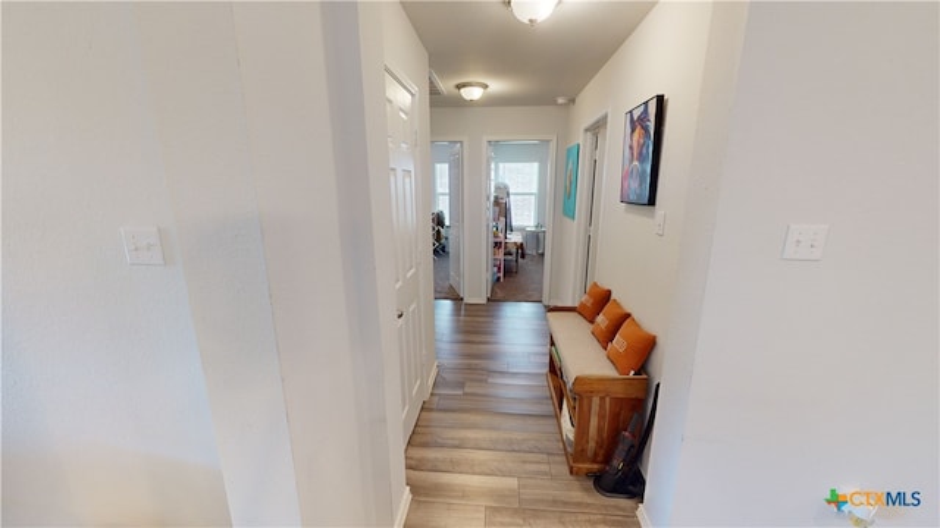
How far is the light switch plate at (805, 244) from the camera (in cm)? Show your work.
Opposite edges: (783, 243), (825, 243)
Physical span: about 12.8 cm
Apparent span = 825 - 783 = 42 px
Focal length: about 340 px
Distance = focal length * physical span / apparent span = 340 * 12.8 / 42 = 103.6 cm
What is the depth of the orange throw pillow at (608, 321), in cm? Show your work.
Opposite edges: (621, 305), (596, 340)
Physical span: about 25.8 cm
Apparent span = sqrt((621 - 596)^2 + (340 - 305)^2) = 43 px
Distance = focal length * physical span / apparent span = 340 * 25.8 / 43 = 204.0 cm
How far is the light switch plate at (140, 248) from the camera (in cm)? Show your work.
Opposite edges: (123, 246), (162, 246)
Physical span: about 11.3 cm
Apparent span = 162 - 123 = 39 px
Distance = focal length * physical span / apparent span = 340 * 11.3 / 39 = 98.5 cm
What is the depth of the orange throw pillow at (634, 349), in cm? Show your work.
Opposite edges: (646, 330), (618, 374)
Physical span: about 25.9 cm
Apparent span = sqrt((646 - 618)^2 + (374 - 330)^2) = 52 px
Distance = focal length * physical span / apparent span = 340 * 25.9 / 52 = 169.3 cm
